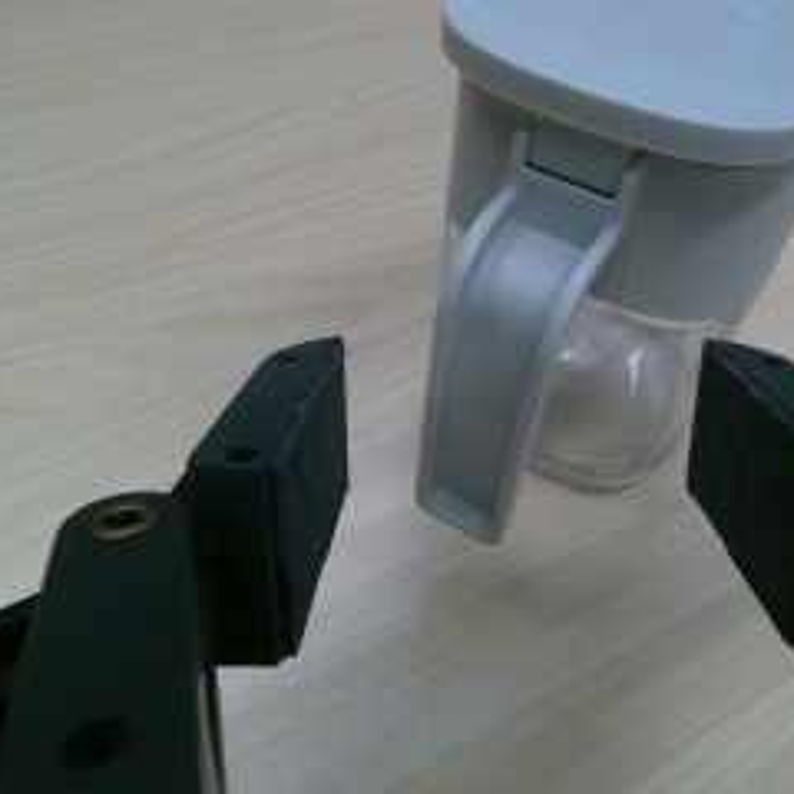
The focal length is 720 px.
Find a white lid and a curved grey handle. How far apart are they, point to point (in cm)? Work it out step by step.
White lid: pixel (712, 81), depth ≈ 11.1 cm
Curved grey handle: pixel (530, 256), depth ≈ 12.4 cm
Offset across the image ≈ 3.7 cm
Depth offset = 12.4 - 11.1 = 1.3 cm
Distance = √(offset across the image² + depth offset²) = √(3.7² + 1.3²) = 3.9 cm
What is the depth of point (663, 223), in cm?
12.5
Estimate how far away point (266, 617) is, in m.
0.081
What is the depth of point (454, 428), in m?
0.141
